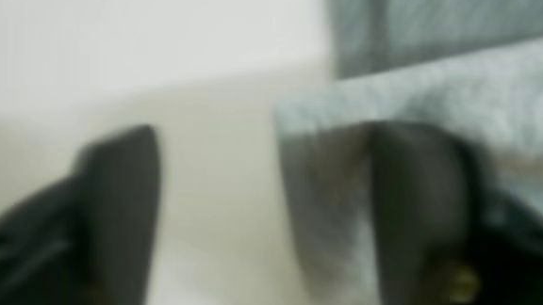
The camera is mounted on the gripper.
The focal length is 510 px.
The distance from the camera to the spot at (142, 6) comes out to 18.2 cm.
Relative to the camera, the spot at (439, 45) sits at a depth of 15.2 cm.
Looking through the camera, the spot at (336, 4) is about 16.0 cm away.
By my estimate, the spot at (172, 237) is 19.9 cm from the camera.
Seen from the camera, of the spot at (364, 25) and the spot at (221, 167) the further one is the spot at (221, 167).
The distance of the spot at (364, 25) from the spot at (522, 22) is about 4.4 cm.
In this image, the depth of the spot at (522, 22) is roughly 14.4 cm.
